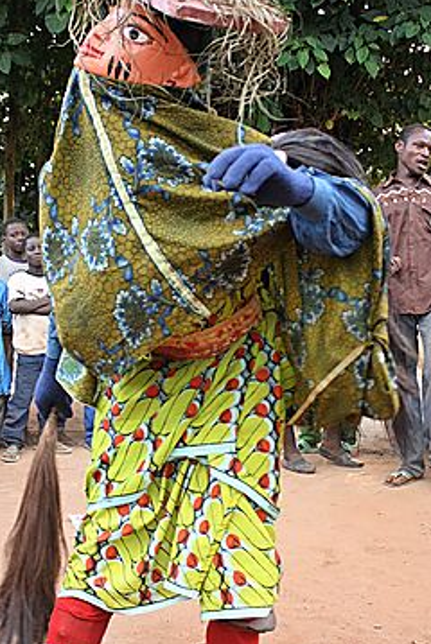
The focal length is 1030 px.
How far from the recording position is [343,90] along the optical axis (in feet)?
29.9

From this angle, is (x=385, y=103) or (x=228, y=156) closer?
(x=228, y=156)

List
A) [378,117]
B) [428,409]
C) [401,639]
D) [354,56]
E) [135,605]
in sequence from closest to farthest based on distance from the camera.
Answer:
[135,605], [401,639], [428,409], [354,56], [378,117]

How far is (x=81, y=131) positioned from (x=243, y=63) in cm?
42

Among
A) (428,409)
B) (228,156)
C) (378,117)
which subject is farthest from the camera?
(378,117)

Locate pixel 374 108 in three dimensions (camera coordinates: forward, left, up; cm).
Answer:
(908, -139, 187)

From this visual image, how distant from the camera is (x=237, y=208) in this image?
2.19m

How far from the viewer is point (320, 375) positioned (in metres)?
2.42

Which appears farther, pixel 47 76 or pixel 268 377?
pixel 47 76

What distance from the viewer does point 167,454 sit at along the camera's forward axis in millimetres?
2426

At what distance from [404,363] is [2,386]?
139 inches

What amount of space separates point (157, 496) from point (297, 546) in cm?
225

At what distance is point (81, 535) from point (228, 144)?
1.00 metres

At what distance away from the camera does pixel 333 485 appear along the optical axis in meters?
5.85

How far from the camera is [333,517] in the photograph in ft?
16.8

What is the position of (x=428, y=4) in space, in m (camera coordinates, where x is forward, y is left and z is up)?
(7.90, -1.61, 2.42)

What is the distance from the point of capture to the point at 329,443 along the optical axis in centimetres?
651

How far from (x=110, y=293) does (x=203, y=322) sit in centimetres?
21

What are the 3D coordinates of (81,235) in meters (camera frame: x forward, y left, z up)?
(2.27, 0.30, 0.19)

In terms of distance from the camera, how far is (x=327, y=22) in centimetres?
769

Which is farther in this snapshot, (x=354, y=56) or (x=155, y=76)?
(x=354, y=56)

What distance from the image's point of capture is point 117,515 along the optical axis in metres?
2.45

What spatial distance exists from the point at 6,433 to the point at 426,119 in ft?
14.7
